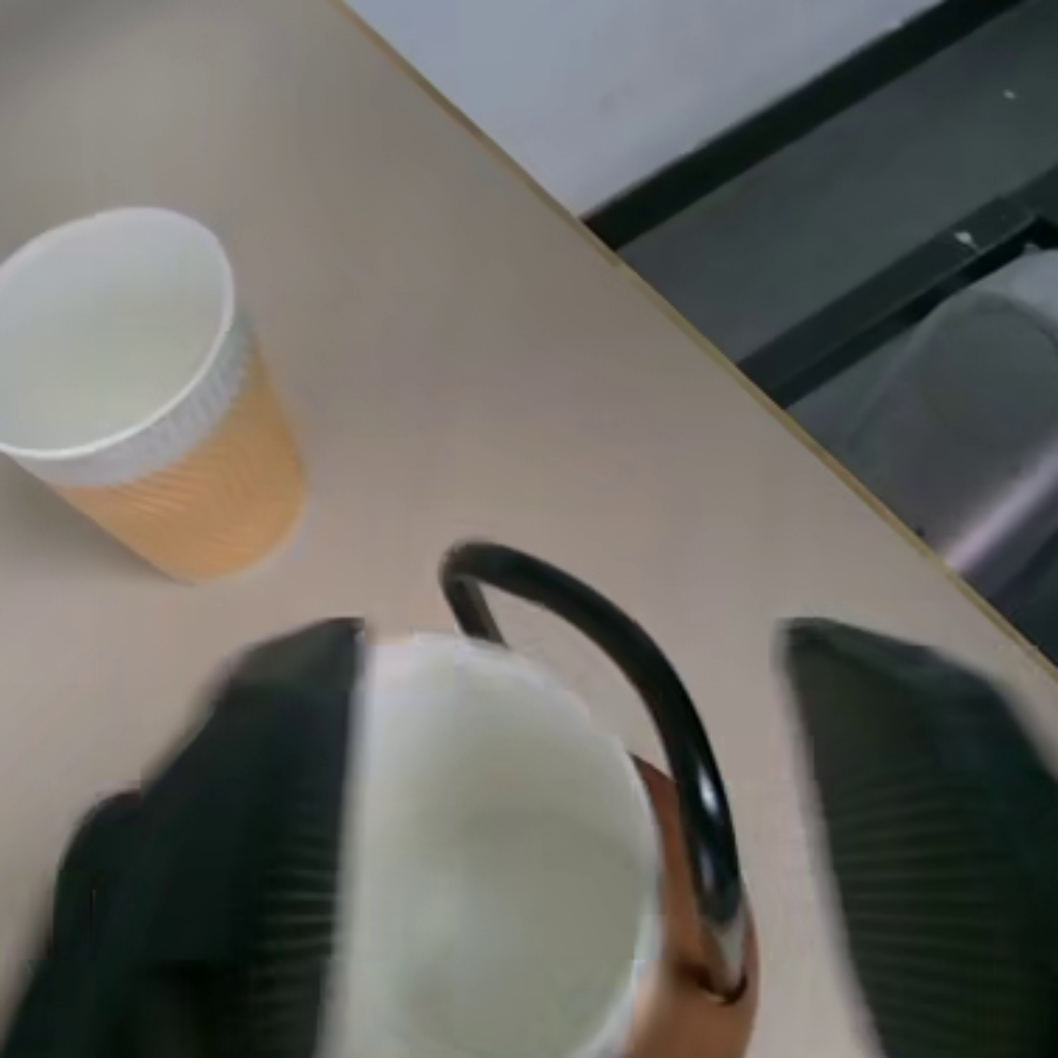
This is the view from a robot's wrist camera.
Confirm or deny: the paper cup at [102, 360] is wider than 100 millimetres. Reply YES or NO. NO
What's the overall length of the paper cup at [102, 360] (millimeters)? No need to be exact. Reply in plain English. Physically, the paper cup at [102, 360] is about 96 millimetres in length.
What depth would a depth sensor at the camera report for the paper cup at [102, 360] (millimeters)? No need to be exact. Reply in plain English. The paper cup at [102, 360] is at a depth of 293 millimetres.
